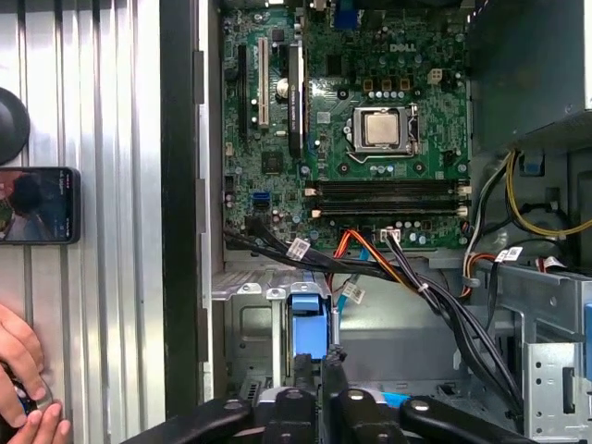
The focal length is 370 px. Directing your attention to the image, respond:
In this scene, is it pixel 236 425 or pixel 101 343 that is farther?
pixel 101 343

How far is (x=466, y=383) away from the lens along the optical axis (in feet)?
1.226

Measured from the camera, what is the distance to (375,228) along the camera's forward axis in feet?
1.166

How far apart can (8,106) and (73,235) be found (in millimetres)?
153

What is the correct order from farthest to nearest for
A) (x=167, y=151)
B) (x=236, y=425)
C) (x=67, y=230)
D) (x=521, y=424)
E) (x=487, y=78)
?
(x=67, y=230) → (x=487, y=78) → (x=521, y=424) → (x=167, y=151) → (x=236, y=425)

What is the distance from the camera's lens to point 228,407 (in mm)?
103

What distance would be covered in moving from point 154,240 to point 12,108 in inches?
7.93

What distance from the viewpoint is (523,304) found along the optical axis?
0.909ft

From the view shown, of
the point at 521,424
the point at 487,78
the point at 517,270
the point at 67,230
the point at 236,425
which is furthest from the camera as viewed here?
the point at 67,230

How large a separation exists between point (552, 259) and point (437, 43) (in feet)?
0.759

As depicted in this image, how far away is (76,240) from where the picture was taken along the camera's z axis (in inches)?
14.75

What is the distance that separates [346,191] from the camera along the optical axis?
14.04 inches

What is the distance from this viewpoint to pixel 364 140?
14.16 inches

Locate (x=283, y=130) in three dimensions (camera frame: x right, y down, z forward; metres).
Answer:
(-0.013, -0.095, 0.364)

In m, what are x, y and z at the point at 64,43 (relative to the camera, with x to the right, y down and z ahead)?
(-0.246, -0.194, 0.383)

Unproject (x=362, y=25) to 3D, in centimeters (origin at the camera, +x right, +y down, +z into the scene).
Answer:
(6.6, -20.1, 36.3)

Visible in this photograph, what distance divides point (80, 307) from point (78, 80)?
9.42 inches

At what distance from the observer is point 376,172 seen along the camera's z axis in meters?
0.363

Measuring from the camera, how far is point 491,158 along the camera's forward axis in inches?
14.68

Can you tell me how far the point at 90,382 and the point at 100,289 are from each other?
9.9 cm

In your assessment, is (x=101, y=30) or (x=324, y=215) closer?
(x=324, y=215)

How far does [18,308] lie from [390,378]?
0.400 m

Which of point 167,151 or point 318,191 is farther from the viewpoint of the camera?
point 318,191
